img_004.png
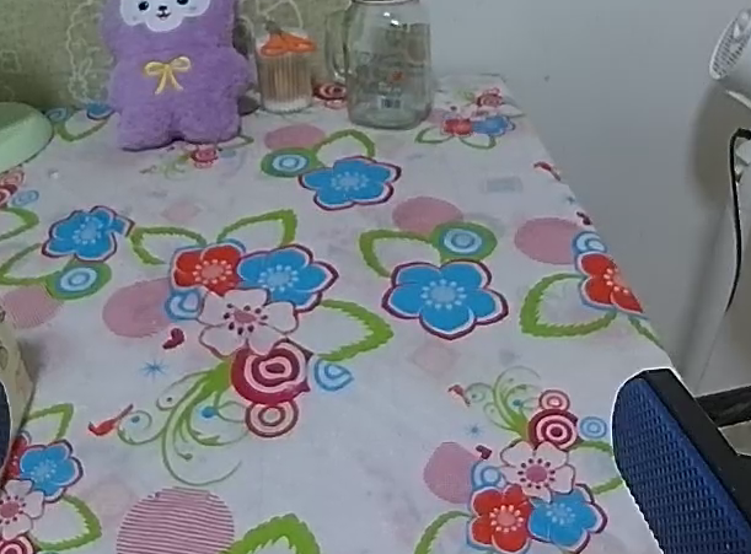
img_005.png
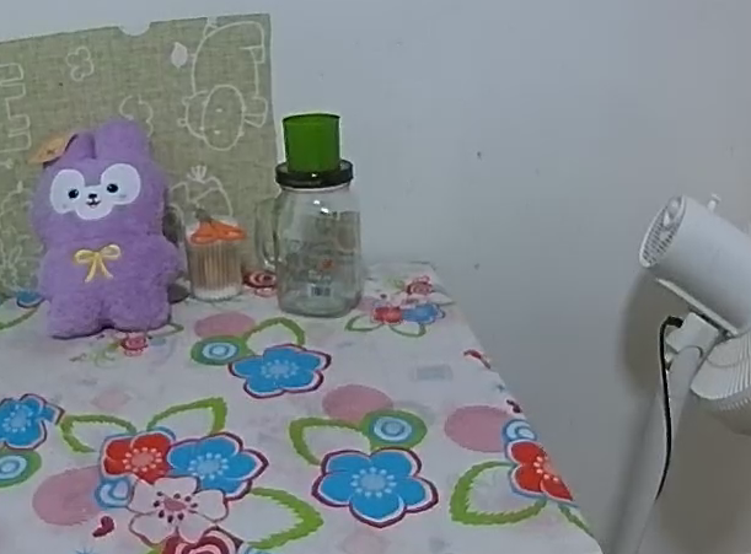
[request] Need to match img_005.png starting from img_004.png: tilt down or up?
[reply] up
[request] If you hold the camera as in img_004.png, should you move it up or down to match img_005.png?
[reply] up
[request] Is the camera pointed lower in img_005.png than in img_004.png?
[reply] no
